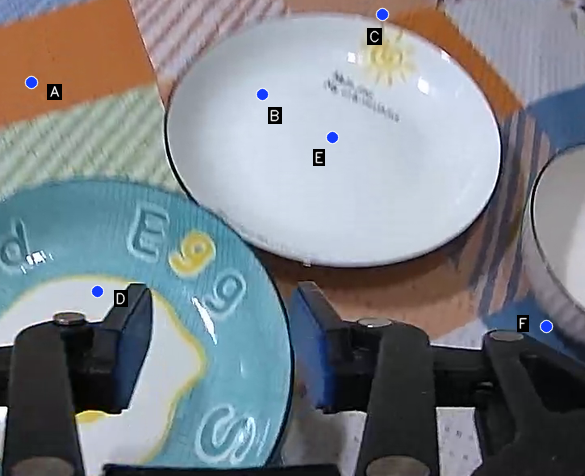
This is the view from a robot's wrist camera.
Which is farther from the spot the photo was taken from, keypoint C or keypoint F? keypoint C
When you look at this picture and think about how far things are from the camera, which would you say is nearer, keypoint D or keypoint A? keypoint D
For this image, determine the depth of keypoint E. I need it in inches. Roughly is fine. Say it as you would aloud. fifteen inches
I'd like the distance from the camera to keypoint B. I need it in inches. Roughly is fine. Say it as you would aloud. fifteen inches
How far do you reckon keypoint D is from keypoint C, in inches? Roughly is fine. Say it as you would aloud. twelve inches
